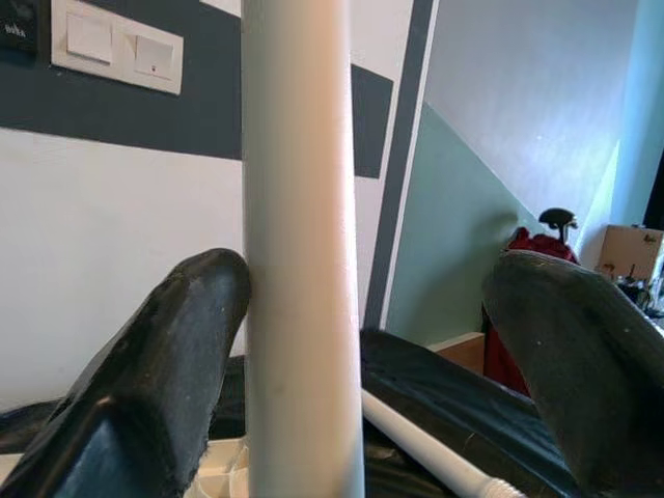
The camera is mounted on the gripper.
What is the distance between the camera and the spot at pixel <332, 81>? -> approx. 99 mm
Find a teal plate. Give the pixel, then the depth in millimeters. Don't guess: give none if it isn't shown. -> none
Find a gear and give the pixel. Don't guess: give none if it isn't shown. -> none
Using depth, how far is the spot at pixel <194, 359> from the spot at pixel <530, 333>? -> approx. 63 mm
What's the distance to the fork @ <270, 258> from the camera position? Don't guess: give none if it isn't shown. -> none
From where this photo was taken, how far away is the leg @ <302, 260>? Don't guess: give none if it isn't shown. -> approx. 96 mm
